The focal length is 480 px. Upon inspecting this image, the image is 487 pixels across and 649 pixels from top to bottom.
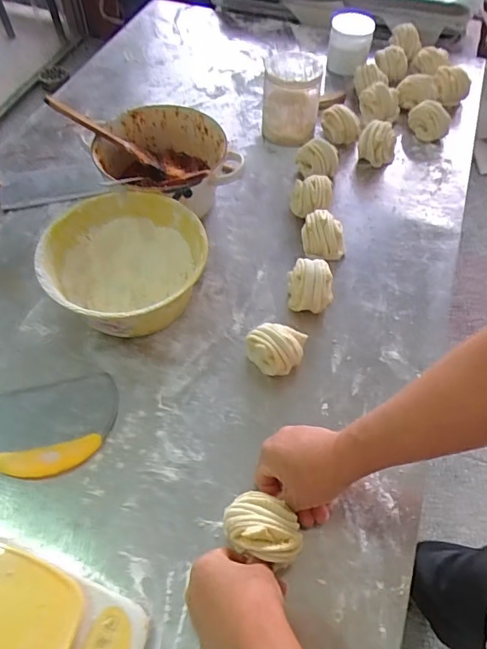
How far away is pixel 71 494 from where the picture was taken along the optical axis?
52.3cm

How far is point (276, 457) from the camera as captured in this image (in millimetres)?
481

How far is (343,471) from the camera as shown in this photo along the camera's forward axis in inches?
16.87

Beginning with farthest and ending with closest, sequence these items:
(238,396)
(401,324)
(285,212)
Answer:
(285,212) > (401,324) > (238,396)

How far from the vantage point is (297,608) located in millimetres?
465

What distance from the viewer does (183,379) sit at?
1.973 feet

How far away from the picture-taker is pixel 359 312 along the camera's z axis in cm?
65.8

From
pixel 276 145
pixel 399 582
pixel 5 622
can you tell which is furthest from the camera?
pixel 276 145

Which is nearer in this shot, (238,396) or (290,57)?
(238,396)

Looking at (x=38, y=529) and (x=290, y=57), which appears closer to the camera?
(x=38, y=529)

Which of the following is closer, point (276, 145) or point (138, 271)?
point (138, 271)

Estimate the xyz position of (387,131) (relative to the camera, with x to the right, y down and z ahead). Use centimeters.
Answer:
(24.1, -32.3, 81.2)

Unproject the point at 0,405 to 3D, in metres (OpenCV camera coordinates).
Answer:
(-0.293, 0.097, 0.583)

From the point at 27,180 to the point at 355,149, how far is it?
1.840 feet

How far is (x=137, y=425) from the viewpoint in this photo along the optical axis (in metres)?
0.57

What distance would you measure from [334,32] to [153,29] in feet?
1.47

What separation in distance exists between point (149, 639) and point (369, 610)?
20.8cm

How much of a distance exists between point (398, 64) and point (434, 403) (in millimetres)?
855

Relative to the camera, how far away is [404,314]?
0.66m

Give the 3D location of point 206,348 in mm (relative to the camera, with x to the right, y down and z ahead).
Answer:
(-48, 31, 626)

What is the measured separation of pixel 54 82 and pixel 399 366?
2.53 m

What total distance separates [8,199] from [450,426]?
73.0cm

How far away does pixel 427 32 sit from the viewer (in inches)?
42.34
